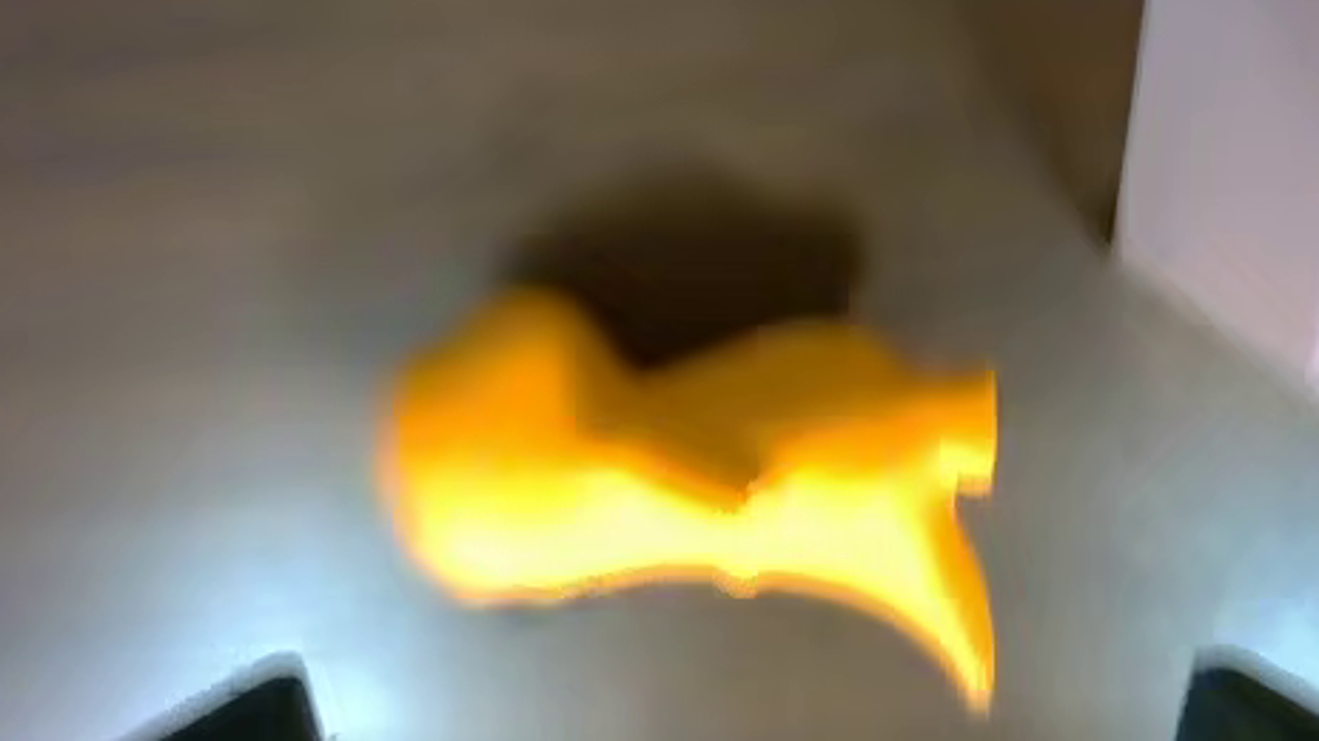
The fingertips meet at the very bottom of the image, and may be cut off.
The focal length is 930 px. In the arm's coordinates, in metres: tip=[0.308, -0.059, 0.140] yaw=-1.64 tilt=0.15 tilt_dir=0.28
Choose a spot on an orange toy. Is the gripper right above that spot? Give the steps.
Orange toy: at (753, 468)
Where the gripper would land: (785, 392)
Gap right in the picture ~ -0.006 m
Gap up in the picture ~ -0.012 m
Picture right, in the arm's axes = (cos(yaw), sin(yaw)) = (cos(-1.64), sin(-1.64)) = (-0.069, -0.998)
Picture up, in the arm's axes = (-sin(yaw), cos(yaw)) = (0.998, -0.069)
Move = gap right * picture right + gap up * picture up = -0.006 * (-0.069, -0.998) + (-0.012) * (0.998, -0.069) = (-0.012, 0.007) m
Target = tip + move = (0.308, -0.059) + (-0.012, 0.007) = (0.296, -0.052) m
Distance to move = sqrt((-0.012)**2 + 0.007**2) = 0.014 m
Lined up (within 0.02 m)? 0.014 < 0.02, so yes
